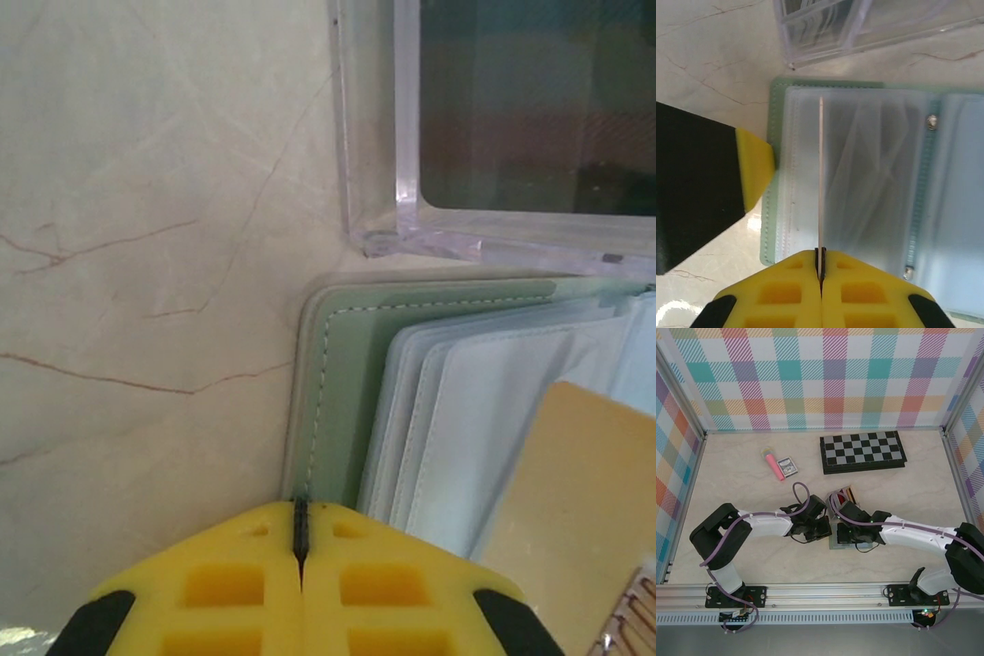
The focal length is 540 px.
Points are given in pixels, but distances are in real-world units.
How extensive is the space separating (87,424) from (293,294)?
33mm

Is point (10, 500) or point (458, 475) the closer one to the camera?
point (10, 500)

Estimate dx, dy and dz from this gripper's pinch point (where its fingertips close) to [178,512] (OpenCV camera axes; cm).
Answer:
(-1.8, -0.7, -1.3)

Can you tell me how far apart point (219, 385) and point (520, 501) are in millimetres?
65

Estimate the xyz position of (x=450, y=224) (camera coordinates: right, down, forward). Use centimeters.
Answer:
(1.7, -1.4, 7.5)

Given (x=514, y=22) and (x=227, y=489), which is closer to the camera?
(x=514, y=22)

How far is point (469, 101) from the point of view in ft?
0.219

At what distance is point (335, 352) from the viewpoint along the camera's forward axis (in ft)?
0.279

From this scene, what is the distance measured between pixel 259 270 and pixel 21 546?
0.048 metres

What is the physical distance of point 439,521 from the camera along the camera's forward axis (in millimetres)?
102

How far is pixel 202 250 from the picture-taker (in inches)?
2.69

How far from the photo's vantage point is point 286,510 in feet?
0.275

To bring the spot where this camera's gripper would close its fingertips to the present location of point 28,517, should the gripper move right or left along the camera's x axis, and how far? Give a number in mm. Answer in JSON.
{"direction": "left", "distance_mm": 34}

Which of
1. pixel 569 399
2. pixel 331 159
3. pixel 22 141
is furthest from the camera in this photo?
pixel 569 399

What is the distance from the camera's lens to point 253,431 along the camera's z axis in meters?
0.083

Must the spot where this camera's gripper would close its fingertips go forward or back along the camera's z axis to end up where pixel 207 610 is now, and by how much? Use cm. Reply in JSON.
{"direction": "back", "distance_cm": 3.5}

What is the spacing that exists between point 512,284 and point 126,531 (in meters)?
0.080

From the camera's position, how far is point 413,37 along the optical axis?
77 mm

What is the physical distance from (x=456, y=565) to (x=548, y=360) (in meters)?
0.050

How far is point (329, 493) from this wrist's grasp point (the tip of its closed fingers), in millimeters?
8

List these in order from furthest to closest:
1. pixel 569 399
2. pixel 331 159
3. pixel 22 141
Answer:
pixel 569 399, pixel 331 159, pixel 22 141

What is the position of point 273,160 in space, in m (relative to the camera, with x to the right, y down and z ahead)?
(-0.007, -0.022, 0.070)

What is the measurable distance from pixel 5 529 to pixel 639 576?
0.092 m

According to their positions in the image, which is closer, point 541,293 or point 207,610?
point 207,610

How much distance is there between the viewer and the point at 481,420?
0.319 ft

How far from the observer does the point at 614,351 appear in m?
0.123

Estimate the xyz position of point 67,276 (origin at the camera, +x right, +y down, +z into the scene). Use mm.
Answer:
(-30, -6, 59)
